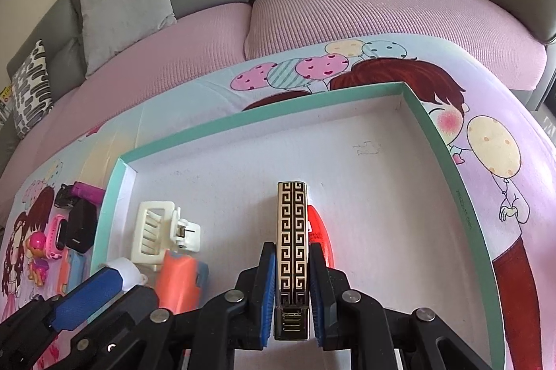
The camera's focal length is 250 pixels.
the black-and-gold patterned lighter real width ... 0.014 m.
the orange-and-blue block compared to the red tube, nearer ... The orange-and-blue block.
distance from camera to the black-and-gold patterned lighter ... 0.115 m.
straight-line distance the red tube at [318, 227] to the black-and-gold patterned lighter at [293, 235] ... 0.034 m.
